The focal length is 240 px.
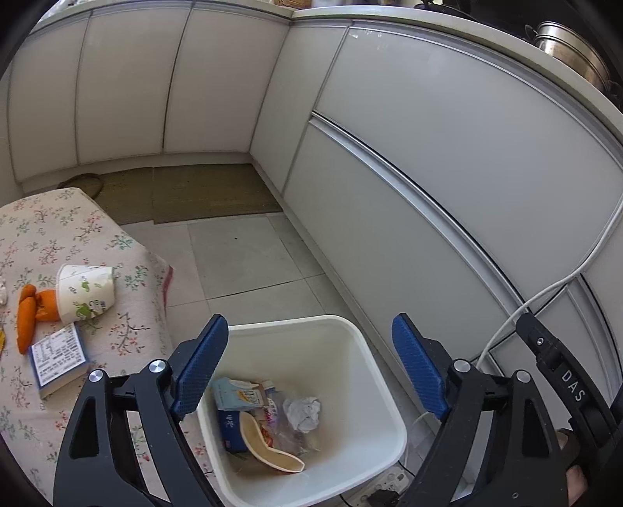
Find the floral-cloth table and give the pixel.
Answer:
(51, 234)

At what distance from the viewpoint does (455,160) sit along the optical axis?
337 mm

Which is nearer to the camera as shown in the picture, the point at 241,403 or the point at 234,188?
the point at 241,403

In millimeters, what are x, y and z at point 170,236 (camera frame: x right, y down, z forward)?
(-430, -57, 643)

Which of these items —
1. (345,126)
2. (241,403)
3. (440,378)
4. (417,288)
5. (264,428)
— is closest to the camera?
(440,378)

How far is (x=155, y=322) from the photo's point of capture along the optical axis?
23.9 cm

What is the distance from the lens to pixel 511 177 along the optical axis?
261 millimetres

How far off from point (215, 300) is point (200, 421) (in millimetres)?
415

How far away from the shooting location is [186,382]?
2.49 inches

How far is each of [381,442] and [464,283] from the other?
11.48 inches

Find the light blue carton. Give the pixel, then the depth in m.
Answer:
(238, 394), 0.313 m

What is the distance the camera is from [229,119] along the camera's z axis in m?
0.848

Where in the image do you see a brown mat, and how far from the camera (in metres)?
[203,193], 0.829 metres

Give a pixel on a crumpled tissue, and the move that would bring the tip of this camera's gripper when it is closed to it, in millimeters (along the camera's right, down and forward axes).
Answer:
[303, 412], offset (-15, 254, 245)

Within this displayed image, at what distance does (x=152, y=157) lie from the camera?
791mm

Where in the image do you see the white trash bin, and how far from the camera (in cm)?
(362, 351), 30.1 cm

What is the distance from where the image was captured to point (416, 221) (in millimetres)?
427

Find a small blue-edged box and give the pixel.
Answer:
(58,355)

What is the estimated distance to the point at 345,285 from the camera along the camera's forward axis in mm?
624

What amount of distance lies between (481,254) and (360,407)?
30.7 centimetres

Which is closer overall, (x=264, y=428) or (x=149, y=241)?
(x=264, y=428)

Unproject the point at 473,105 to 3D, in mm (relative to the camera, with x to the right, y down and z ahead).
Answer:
(275, -253, 277)

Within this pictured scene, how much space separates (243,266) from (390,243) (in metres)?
0.409
